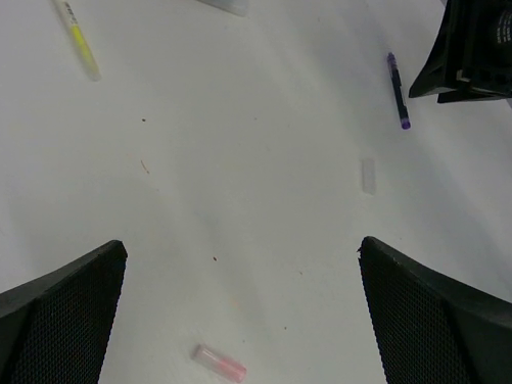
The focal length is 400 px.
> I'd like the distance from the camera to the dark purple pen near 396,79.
0.514 meters
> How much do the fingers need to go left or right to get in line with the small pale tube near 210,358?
0.024 meters left
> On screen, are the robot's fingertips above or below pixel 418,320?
above
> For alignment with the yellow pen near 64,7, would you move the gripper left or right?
left
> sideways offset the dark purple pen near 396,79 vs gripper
0.199 meters right
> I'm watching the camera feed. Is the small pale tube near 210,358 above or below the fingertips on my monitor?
below
